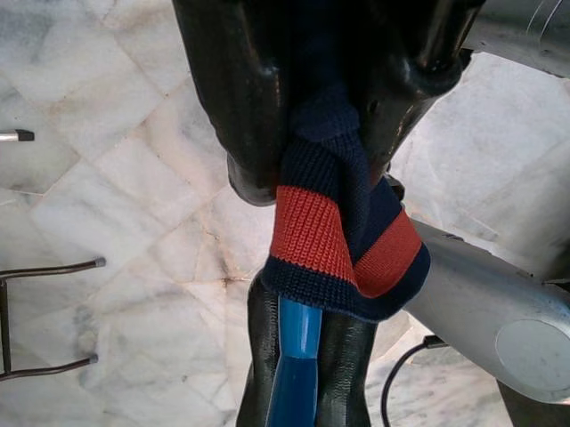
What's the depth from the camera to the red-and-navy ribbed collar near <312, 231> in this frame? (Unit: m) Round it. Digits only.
0.06
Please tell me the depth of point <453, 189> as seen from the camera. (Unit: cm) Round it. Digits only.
89
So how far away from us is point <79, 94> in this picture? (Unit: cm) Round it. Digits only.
83
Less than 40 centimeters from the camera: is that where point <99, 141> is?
nope
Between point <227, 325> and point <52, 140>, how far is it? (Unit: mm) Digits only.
730
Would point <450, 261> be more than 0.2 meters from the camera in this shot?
yep
